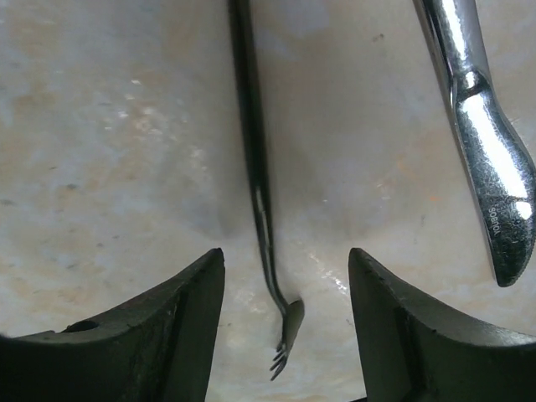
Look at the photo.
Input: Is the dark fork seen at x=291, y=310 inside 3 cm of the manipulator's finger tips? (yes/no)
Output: no
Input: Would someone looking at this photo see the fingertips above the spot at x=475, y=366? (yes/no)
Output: yes
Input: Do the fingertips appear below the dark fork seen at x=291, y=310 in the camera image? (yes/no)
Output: no
